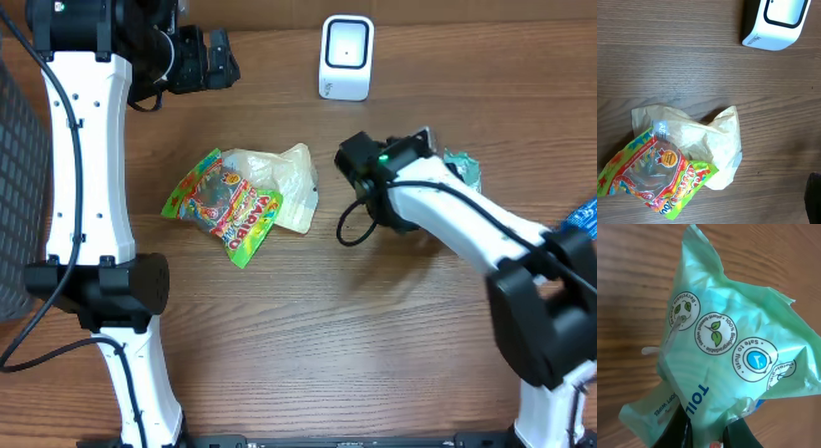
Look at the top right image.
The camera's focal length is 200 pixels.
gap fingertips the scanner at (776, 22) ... 32.7 cm
